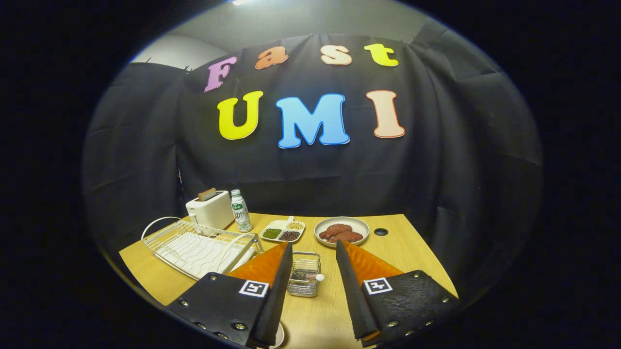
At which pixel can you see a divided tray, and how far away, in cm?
[283,231], 57.6 cm

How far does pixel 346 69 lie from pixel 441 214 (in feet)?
3.45

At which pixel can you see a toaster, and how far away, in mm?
(209, 209), 516 mm

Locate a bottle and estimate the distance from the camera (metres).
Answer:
(241, 211), 0.566 metres

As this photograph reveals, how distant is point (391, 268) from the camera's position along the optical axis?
3.31 inches

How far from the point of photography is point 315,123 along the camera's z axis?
29.03 inches

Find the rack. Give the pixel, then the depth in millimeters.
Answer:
(199,247), 410 millimeters

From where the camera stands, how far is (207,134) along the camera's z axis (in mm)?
787

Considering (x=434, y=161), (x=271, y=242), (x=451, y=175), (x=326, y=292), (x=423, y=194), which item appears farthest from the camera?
(x=423, y=194)

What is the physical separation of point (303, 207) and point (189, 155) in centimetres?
87.0

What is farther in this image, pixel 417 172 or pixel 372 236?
pixel 417 172

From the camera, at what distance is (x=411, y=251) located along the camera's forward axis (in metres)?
0.39

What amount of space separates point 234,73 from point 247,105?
0.36 m

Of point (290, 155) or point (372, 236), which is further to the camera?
point (290, 155)

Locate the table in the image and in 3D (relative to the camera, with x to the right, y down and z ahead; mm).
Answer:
(402, 252), at (278, 260, 401)

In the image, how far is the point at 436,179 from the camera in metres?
0.67

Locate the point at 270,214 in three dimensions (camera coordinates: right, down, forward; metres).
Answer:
(-0.228, 0.199, 0.772)

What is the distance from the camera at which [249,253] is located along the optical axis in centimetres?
41.9

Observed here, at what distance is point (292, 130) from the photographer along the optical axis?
2.472 ft

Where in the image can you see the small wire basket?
[303,274]

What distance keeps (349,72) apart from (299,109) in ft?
1.26

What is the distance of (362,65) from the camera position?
639 mm

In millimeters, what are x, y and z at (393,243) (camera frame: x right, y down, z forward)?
(271, 248, 467)
